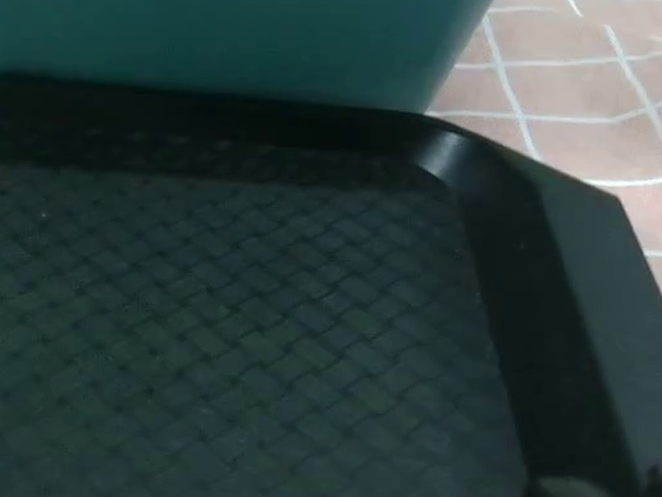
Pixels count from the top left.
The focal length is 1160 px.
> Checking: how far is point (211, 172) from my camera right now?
around 41.0 cm
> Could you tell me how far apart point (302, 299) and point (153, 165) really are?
around 8.3 cm
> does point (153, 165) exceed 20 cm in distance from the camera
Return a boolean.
true
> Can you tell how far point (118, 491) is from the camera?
around 29.1 cm
